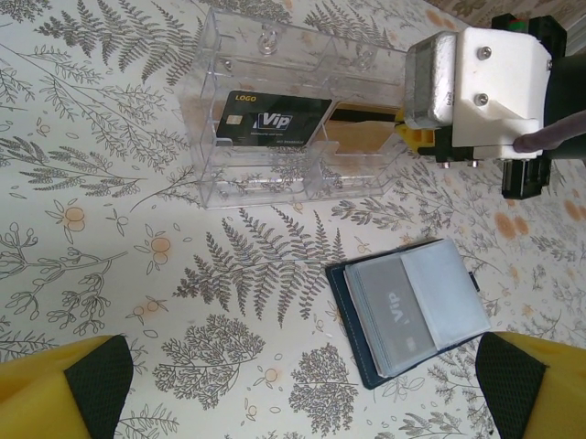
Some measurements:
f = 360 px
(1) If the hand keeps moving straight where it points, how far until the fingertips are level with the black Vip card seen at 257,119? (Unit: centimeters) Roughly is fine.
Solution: 20 cm
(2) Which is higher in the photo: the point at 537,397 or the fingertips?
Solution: the fingertips
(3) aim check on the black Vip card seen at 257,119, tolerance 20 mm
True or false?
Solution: false
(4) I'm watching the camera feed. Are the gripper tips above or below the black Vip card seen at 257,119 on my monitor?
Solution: below
